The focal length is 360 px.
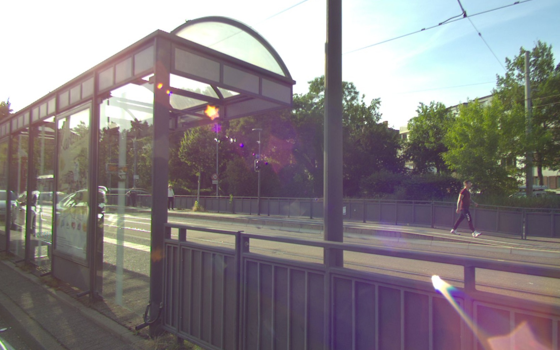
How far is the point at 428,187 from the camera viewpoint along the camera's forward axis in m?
23.3

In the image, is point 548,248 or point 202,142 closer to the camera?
point 548,248

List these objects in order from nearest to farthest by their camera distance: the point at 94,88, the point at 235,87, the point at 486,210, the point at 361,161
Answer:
1. the point at 235,87
2. the point at 94,88
3. the point at 486,210
4. the point at 361,161

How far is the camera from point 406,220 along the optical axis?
44.6ft

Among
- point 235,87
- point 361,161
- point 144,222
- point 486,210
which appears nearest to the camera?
point 235,87

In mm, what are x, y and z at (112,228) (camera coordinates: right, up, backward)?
(-7134, -2202, -15308)

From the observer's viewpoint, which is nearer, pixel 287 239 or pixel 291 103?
pixel 291 103

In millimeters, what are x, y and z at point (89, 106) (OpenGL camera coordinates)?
(-2121, 743, -4031)

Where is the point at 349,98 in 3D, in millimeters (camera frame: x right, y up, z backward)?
(402, 428, -2040)

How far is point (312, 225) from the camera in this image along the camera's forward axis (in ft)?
43.3

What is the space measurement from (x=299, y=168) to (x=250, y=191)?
487 centimetres

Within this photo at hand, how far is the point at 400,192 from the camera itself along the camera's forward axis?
23785mm

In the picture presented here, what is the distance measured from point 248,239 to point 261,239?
423 millimetres

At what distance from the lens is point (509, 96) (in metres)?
36.6

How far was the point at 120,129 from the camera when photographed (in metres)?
3.62

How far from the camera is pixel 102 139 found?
413cm

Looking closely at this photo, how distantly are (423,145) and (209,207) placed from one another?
19.5 metres

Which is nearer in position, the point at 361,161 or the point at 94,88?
the point at 94,88

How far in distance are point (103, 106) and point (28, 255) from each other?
4.49 m

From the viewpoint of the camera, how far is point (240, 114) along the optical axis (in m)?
5.08

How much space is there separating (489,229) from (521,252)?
3.16 m

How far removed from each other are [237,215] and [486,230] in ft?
41.1

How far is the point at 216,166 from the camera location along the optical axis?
40728mm
